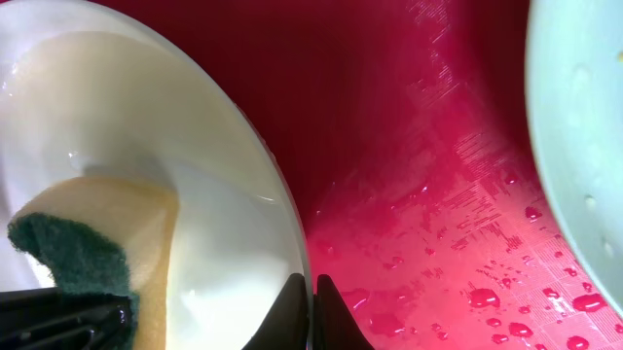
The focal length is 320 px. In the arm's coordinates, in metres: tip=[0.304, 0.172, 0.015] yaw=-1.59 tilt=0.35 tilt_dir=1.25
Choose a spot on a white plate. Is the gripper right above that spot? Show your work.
White plate: pixel (115, 110)
Going straight down, the gripper lands at: (327, 253)
Error right in the image ≈ -0.084 m
Error up in the image ≈ 0.047 m
Image right, in the arm's axes = (cos(yaw), sin(yaw)) = (cos(-1.59), sin(-1.59)) = (-0.019, -1.000)
Image up, in the arm's axes = (-sin(yaw), cos(yaw)) = (1.000, -0.019)
Move = error right * image right + error up * image up = -0.084 * (-0.019, -1.000) + 0.047 * (1.000, -0.019) = (0.049, 0.083) m
Goal = tip + move = (0.304, 0.172) + (0.049, 0.083) = (0.353, 0.255) m
Length of the move = sqrt(0.049^2 + 0.083^2) = 0.096 m
Lined up (within 0.02 m)? 0.096 >= 0.02, so no
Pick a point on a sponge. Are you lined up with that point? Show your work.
Sponge: pixel (93, 227)
Going straight down, the gripper lands at: (327, 253)
Error right in the image ≈ -0.067 m
Error up in the image ≈ 0.015 m
Image right, in the arm's axes = (cos(yaw), sin(yaw)) = (cos(-1.59), sin(-1.59)) = (-0.019, -1.000)
Image up, in the arm's axes = (-sin(yaw), cos(yaw)) = (1.000, -0.019)
Move = error right * image right + error up * image up = -0.067 * (-0.019, -1.000) + 0.015 * (1.000, -0.019) = (0.016, 0.067) m
Goal = tip + move = (0.304, 0.172) + (0.016, 0.067) = (0.320, 0.239) m
Length of the move = sqrt(0.016^2 + 0.067^2) = 0.069 m
Lined up (within 0.02 m)? 0.069 >= 0.02, so no
